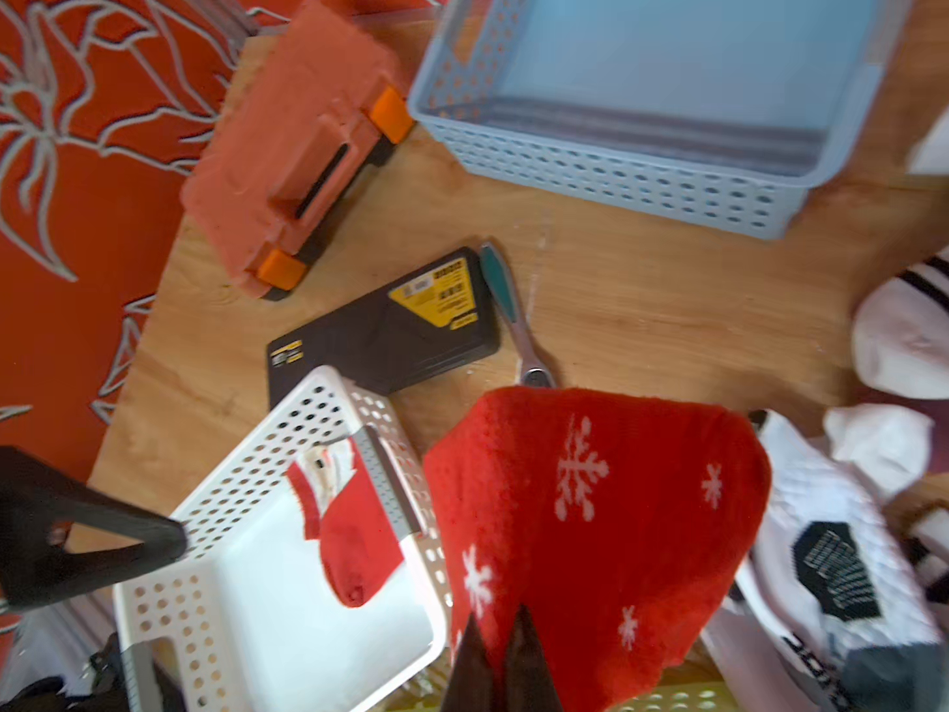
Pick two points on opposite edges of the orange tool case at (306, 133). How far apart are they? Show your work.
Physical size ≈ 26.0 cm
Edges: (218, 256), (375, 39)
Apparent size = √((375 - 218)² + (256 - 39)²) = 268 px
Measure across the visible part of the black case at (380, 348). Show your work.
Physical size ≈ 9.4 cm
Edges: (360, 297), (397, 390)
Apparent size = √((397 - 360)² + (390 - 297)²) = 100 px
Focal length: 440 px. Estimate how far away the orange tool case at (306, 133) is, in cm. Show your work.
Distance from the camera = focal length · physical size / apparent size = 440 · 26.0 / 268 = 42.7 cm
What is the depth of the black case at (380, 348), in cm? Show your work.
Distance from the camera = focal length · physical size / apparent size = 440 · 9.4 / 100 = 41.4 cm
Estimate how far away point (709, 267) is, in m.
0.316
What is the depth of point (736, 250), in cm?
31.1
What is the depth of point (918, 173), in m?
0.274
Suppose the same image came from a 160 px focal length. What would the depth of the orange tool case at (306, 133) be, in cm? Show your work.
Distance from the camera = focal length · physical size / apparent size = 160 · 26.0 / 268 = 15.5 cm
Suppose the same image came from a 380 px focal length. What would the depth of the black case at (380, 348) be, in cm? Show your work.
Distance from the camera = focal length · physical size / apparent size = 380 · 9.4 / 100 = 35.7 cm
